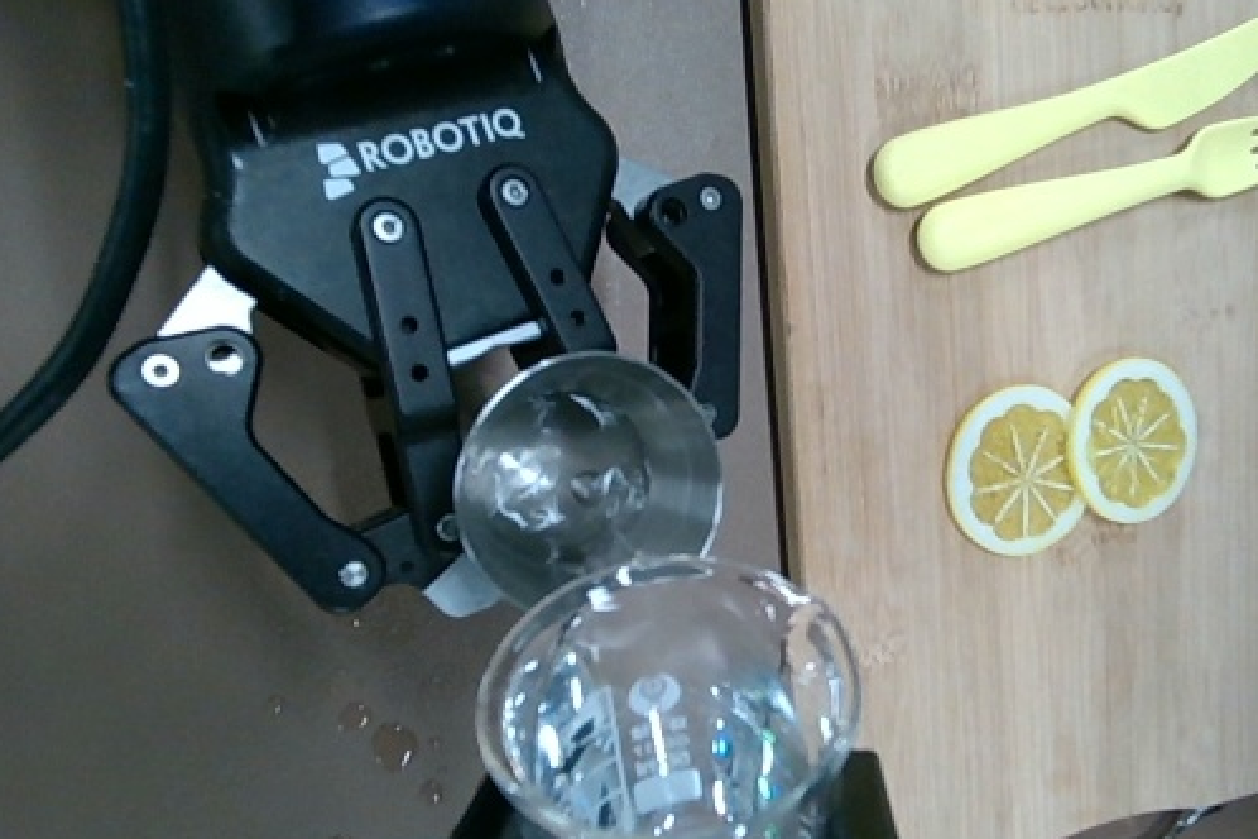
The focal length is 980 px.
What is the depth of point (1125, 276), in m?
0.340
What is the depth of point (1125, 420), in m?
0.341
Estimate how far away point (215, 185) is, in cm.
16.1
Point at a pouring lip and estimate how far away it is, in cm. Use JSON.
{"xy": [503, 769], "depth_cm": 13.3}
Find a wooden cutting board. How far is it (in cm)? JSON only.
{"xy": [1153, 668], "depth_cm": 36.6}
